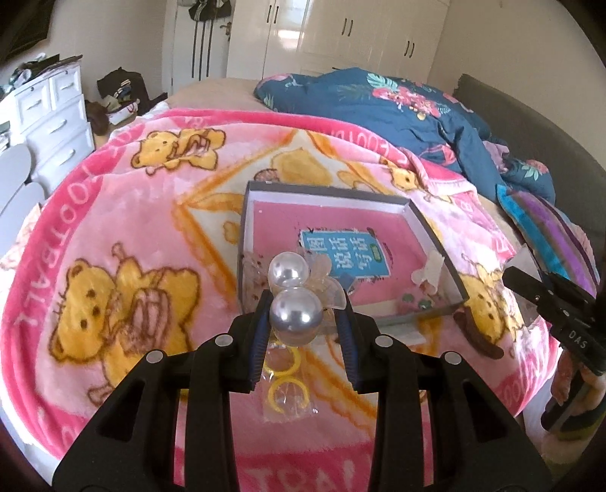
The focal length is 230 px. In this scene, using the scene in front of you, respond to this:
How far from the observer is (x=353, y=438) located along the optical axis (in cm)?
15.8

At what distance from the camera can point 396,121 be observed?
547mm

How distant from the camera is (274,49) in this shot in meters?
1.819

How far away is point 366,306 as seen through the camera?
269 mm

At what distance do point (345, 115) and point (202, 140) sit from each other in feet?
1.242

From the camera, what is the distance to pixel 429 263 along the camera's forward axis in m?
0.294

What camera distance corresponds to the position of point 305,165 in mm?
478

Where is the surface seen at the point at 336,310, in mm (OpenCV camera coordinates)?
(15, 32, 103)

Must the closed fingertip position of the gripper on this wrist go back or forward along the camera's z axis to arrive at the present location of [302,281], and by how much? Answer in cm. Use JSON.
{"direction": "back", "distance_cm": 2.3}

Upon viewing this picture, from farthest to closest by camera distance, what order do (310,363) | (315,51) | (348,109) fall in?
(315,51) > (348,109) > (310,363)

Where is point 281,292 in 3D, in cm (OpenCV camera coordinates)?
(-0.9, 2.2, 10.0)

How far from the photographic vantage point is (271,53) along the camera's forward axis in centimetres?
185.5

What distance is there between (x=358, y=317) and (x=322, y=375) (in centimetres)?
14.8

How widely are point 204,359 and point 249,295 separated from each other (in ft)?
0.516

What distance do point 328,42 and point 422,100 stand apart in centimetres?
211.2

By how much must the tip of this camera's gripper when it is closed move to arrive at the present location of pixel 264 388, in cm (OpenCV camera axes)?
(-3.5, 10.0, 5.0)

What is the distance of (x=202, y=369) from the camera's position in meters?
0.061

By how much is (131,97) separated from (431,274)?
215.9cm

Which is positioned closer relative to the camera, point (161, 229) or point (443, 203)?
point (161, 229)

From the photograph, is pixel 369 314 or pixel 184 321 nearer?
pixel 184 321

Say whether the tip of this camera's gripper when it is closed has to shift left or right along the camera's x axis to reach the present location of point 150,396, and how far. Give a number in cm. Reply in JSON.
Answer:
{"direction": "left", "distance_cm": 4.4}

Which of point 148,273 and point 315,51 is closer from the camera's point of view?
point 148,273

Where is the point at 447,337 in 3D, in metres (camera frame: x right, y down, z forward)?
(0.197, 0.132, 0.253)

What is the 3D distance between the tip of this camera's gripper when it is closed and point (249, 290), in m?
0.109

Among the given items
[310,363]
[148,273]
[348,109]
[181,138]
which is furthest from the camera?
[348,109]

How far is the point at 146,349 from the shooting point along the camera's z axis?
6.71 inches

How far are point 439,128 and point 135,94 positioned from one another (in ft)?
6.854
